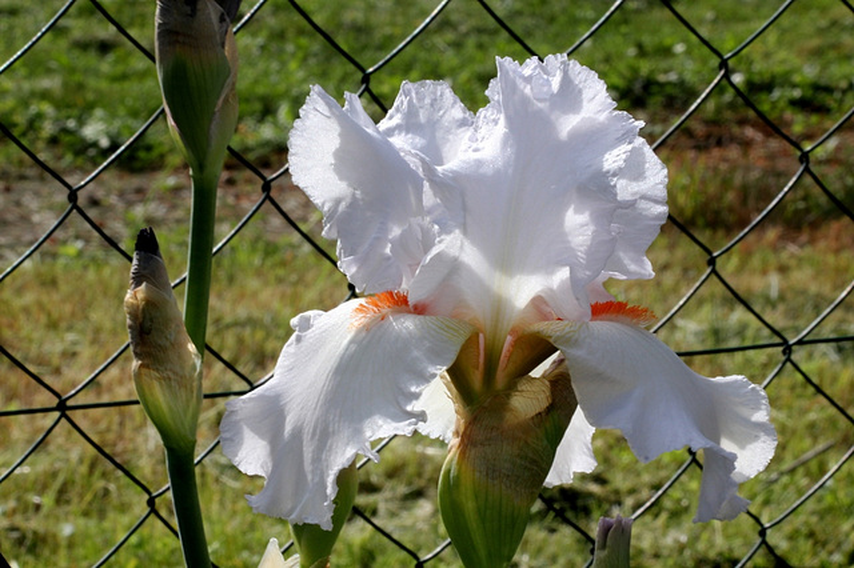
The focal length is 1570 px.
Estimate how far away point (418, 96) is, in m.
0.419
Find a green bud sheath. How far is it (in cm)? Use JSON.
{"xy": [162, 350], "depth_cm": 36.9}
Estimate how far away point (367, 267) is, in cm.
41.2
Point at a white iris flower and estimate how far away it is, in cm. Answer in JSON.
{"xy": [486, 292], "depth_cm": 41.3}
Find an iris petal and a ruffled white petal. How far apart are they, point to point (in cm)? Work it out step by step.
Iris petal: at (335, 402), depth ~ 37.9 cm
Ruffled white petal: at (543, 198), depth ~ 40.4 cm
Offset across the image ~ 7.3 cm
Depth offset = 40.4 - 37.9 = 2.5 cm
Distance = sqrt(offset across the image**2 + depth offset**2) = sqrt(7.3**2 + 2.5**2) = 7.7 cm
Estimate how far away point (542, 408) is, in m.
0.396
